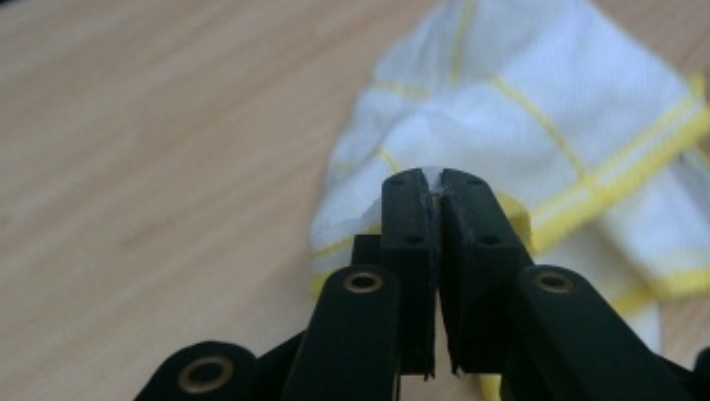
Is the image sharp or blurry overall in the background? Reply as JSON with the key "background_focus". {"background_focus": "blurry"}
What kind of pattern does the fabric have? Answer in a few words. Thin yellow lines on white
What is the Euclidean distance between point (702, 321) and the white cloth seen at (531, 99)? 9.8 centimeters
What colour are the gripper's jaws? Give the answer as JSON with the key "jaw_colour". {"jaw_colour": "black"}
